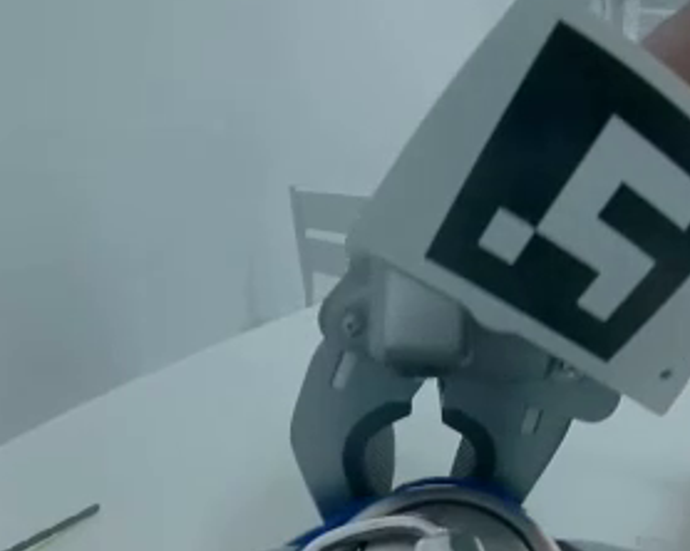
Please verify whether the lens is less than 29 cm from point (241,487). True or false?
True.
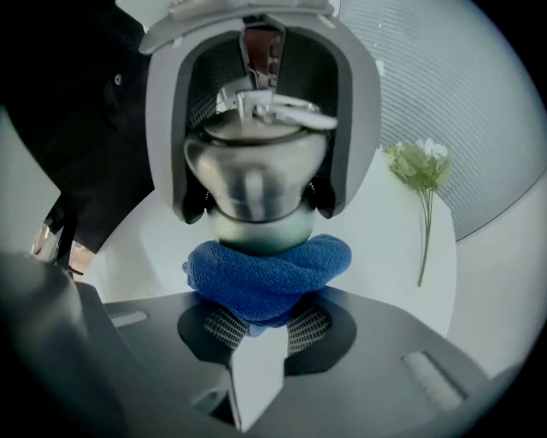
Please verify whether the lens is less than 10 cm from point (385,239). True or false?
False.
